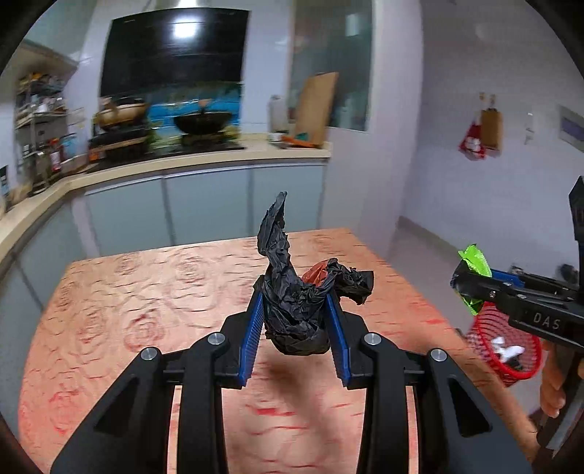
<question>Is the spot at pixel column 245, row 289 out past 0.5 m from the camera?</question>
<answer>no</answer>
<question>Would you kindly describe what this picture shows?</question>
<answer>A gripper holds a crumpled black plastic item over a table with a patterned orange-pink cloth, with a kitchen counter and pans behind it and another gripper at the right.</answer>
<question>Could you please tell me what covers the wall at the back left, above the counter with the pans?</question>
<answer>A large dark glossy panel</answer>
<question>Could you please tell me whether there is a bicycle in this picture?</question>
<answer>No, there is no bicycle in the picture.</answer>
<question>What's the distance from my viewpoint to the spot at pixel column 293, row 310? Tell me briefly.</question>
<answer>Maybe 0.106 m.</answer>
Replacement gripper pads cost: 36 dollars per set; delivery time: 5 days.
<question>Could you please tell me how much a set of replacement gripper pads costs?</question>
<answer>A set of replacement gripper pads costs 36 dollars.</answer>
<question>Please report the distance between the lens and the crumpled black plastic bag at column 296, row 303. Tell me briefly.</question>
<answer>Close to 0.107 m.</answer>
